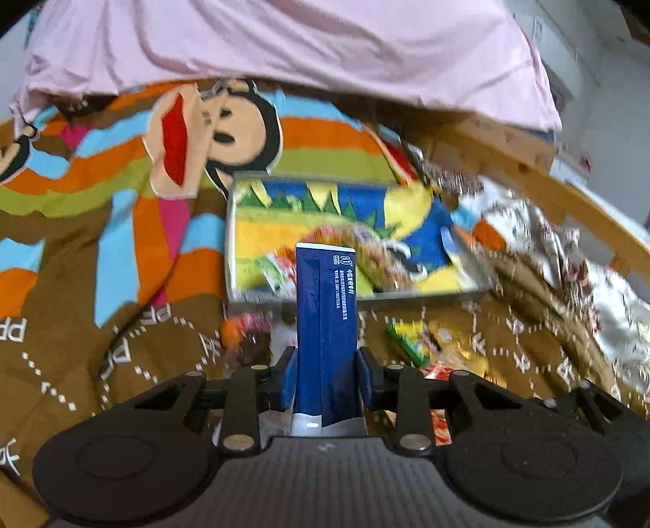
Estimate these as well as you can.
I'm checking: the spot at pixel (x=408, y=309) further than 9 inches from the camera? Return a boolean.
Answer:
True
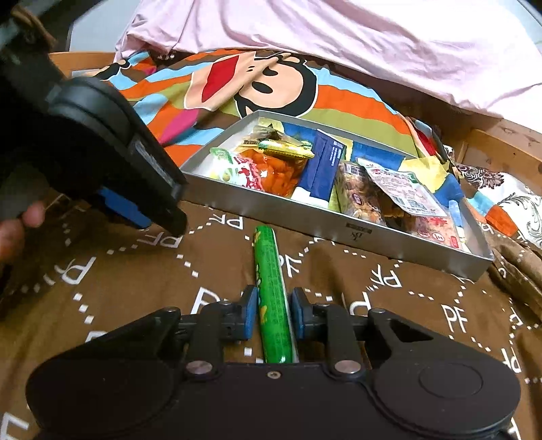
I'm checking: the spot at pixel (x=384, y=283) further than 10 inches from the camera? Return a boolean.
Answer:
False
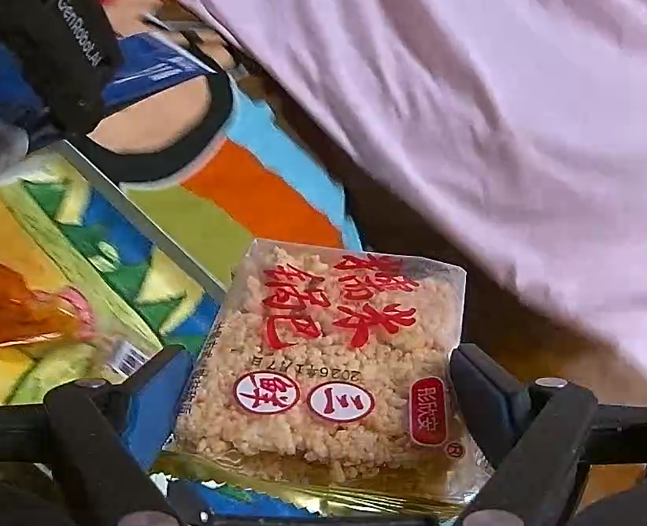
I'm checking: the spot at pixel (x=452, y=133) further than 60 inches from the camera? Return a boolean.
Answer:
False
